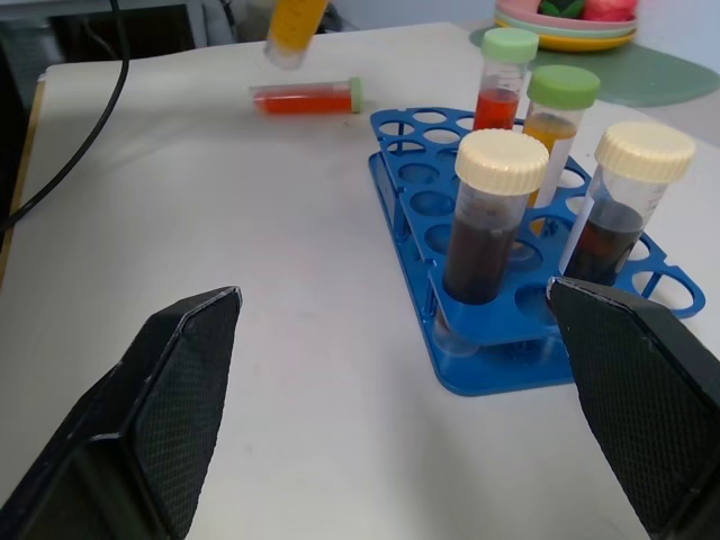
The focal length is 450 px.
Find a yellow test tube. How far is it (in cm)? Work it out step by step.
Location: (294, 38)
Endpoints: (271, 20), (311, 36)
Size in pixels = √((311 - 271)² + (36 - 20)²) = 43 px
True size ≈ 2.9 cm
Distance from the camera = focal length × true size / size in pixels = 450 × 2.9 / 43 = 30.3 cm
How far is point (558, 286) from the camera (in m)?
0.100
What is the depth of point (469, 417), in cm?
21.3
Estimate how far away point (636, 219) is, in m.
0.193
